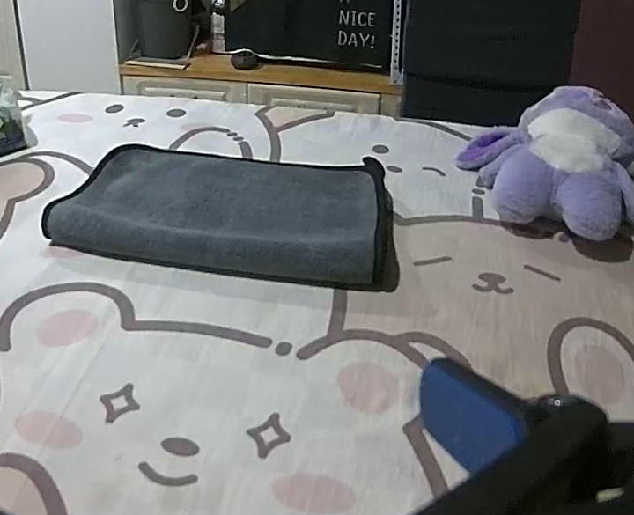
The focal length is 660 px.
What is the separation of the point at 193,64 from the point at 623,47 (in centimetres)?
156.1

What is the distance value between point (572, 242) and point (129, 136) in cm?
51.2

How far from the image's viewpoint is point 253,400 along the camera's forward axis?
1.430ft

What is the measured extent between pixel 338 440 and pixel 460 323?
15.3 centimetres

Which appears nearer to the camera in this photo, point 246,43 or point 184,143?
point 184,143

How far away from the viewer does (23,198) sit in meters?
0.63

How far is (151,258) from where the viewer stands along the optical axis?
1.804ft

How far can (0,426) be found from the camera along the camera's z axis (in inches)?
15.43

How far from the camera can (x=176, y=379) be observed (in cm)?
44.5

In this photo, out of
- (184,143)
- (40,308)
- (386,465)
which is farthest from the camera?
(184,143)

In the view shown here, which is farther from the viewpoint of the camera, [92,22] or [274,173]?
[92,22]

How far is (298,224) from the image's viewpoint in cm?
58.7

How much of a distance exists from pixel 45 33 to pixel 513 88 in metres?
1.85

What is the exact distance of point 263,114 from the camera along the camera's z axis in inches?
31.94

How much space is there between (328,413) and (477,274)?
0.681 ft

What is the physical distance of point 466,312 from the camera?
1.710ft

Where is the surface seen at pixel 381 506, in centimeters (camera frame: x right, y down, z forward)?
(4.2, 14.9, 37.3)

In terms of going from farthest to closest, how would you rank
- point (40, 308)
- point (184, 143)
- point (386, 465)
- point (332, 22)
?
point (332, 22), point (184, 143), point (40, 308), point (386, 465)

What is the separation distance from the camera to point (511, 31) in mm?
1312

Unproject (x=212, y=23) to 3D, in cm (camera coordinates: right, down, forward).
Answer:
(-39.8, -92.7, 245.8)

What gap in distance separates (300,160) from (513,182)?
9.32 inches

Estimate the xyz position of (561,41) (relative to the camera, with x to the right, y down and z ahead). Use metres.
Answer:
(0.552, -0.458, 1.321)
